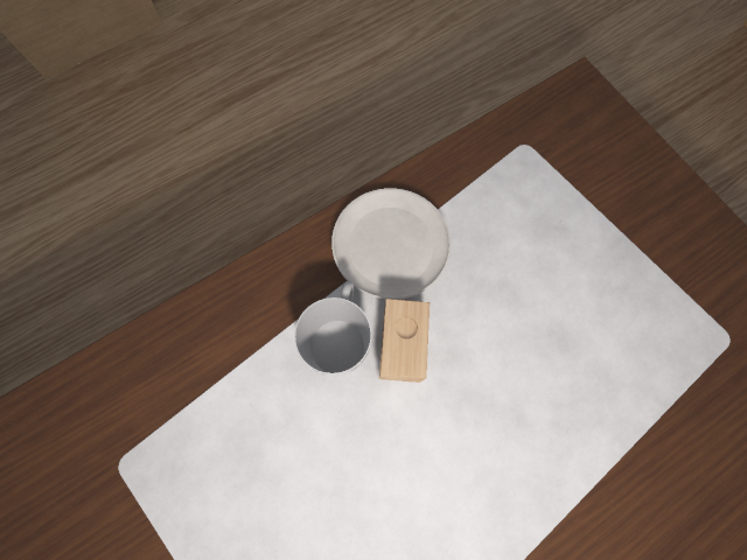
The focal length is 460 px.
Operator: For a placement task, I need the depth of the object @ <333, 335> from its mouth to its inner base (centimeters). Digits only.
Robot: 8.4
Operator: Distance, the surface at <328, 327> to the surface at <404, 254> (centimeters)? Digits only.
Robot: 13.8
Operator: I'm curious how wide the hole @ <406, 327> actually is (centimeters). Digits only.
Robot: 2.5
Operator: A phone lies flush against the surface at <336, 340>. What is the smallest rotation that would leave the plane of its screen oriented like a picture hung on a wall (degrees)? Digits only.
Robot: 90
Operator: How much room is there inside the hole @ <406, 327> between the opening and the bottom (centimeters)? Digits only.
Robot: 0.5
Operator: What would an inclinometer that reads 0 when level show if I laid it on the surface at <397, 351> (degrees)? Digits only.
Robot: 0
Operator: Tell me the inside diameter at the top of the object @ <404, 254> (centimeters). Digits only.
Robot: 15.1
